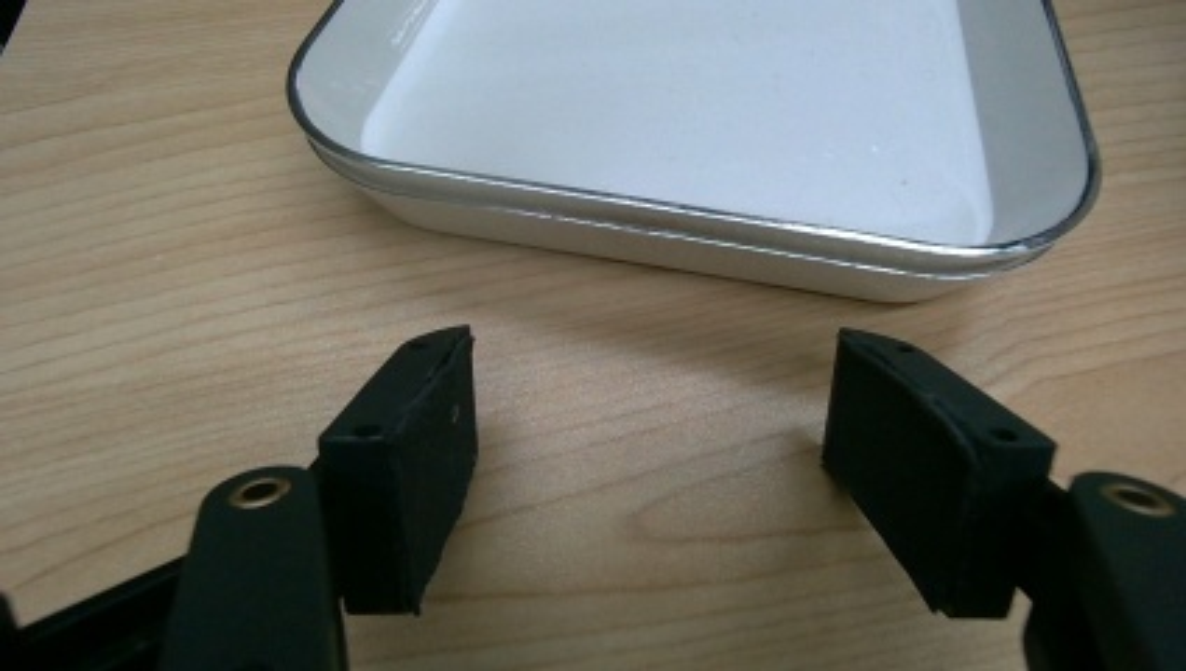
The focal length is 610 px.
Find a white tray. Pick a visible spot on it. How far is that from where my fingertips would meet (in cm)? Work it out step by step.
Where the fingertips would meet: at (645, 376), depth ≈ 11.4 cm
White tray: at (700, 127), depth ≈ 14.9 cm
Ahead = object depth - fingertip depth = 14.9 - 11.4 = 3.5 cm
Right of the fingertips ≈ 1.7 cm
Down from the fingertips ≈ -5.9 cm
Distance = √(ahead² + right² + down²) = √(3.5² + 1.7² + (-5.9)²) = 7.1 cm
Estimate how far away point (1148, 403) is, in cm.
12.1
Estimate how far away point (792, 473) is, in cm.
11.2
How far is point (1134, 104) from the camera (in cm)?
16.5
